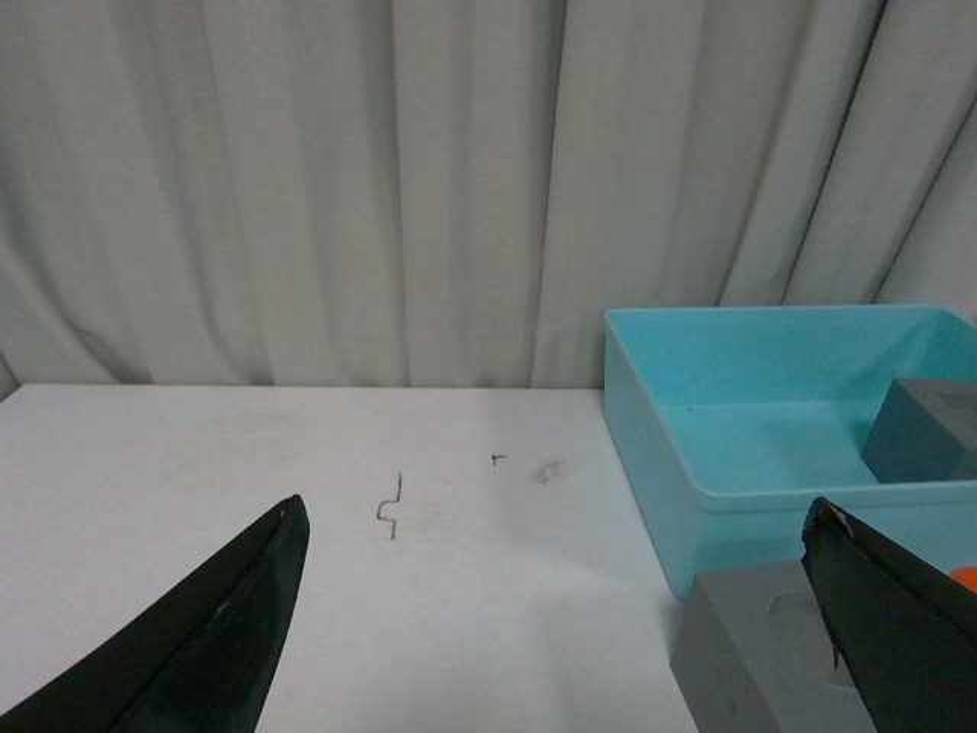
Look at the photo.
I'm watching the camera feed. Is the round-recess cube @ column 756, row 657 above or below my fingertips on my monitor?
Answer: below
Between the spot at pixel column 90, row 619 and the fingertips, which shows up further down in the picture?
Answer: the spot at pixel column 90, row 619
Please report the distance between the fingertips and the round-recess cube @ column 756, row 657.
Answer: 9.0 in
